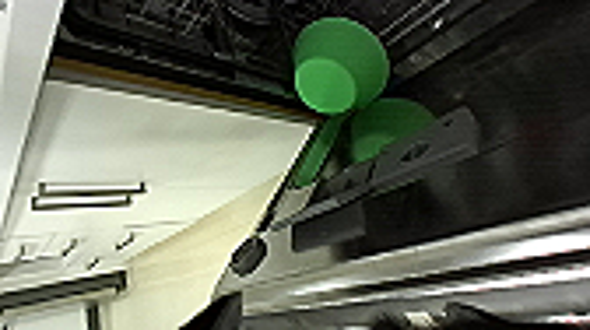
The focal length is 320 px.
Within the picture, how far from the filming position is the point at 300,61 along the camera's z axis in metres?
0.592

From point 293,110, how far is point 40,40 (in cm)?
51.3

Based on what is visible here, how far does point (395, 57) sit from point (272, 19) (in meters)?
0.374

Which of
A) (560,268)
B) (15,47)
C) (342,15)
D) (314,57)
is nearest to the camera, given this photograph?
(560,268)

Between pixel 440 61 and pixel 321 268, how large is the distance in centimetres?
47.9

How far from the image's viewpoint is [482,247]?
19.7 cm

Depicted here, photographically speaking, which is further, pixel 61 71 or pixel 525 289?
pixel 61 71

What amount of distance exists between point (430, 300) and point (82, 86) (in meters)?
0.522

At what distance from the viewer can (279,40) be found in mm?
896

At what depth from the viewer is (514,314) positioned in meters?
0.178

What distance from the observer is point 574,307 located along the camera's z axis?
0.159 metres

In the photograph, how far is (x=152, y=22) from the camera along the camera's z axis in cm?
57.9

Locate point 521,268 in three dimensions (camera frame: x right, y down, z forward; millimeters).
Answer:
(128, 59, 179)

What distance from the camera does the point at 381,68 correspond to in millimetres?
592

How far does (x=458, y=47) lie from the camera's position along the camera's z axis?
0.567 m

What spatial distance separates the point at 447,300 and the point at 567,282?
0.211ft

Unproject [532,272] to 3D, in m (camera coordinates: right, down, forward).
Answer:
(0.130, 0.059, 0.173)

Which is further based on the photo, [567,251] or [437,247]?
[437,247]

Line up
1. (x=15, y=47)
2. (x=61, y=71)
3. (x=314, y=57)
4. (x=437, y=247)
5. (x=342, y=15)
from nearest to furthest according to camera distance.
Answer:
(x=437, y=247) < (x=15, y=47) < (x=61, y=71) < (x=314, y=57) < (x=342, y=15)

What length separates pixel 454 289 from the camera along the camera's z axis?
20.0cm

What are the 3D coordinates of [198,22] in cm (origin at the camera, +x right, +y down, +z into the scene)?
(-19.4, -28.9, 64.3)

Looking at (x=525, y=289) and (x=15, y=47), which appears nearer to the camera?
(x=525, y=289)

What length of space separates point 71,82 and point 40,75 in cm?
6.6
